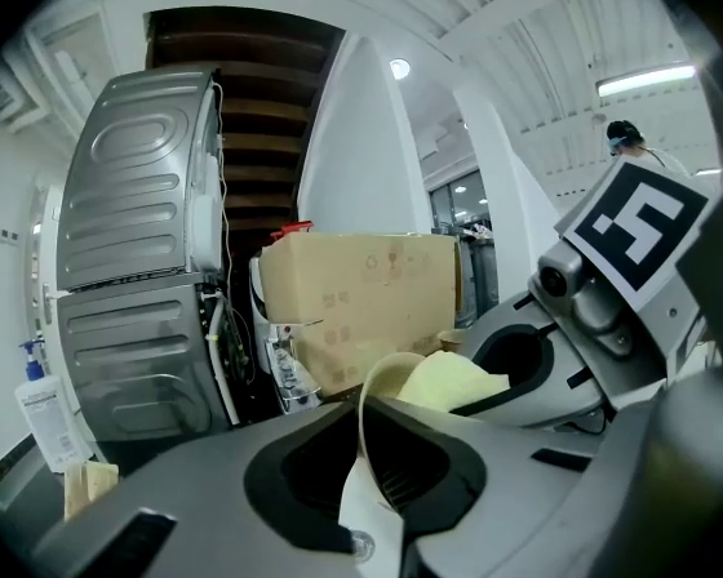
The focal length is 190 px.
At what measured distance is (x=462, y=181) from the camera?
13.148 feet

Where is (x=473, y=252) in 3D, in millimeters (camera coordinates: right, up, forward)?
(882, 297, 1416)

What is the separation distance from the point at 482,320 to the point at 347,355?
30.8 centimetres

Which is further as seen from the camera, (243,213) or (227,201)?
(243,213)

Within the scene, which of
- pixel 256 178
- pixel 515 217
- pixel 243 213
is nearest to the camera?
pixel 515 217

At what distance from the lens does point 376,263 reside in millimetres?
422

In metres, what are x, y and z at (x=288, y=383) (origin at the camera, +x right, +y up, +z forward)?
(-0.080, -0.103, 0.192)

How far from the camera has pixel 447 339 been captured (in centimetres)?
49.0

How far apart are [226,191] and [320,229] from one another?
94.5 cm

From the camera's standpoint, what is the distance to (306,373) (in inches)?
8.63

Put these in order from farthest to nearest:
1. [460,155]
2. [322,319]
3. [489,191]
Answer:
[460,155] → [489,191] → [322,319]

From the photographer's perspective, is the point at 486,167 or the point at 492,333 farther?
the point at 486,167

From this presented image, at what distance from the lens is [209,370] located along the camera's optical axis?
1.423ft

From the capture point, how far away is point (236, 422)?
17.93 inches

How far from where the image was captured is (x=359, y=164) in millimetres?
1054

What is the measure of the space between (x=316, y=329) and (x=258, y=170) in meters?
1.72

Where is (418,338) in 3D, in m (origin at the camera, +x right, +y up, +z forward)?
(0.159, -0.137, 0.516)

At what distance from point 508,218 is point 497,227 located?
96 mm

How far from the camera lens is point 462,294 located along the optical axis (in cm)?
63.6

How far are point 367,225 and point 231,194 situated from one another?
1.36 meters

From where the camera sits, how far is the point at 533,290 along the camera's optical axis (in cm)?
10.7

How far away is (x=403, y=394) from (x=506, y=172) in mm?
1580
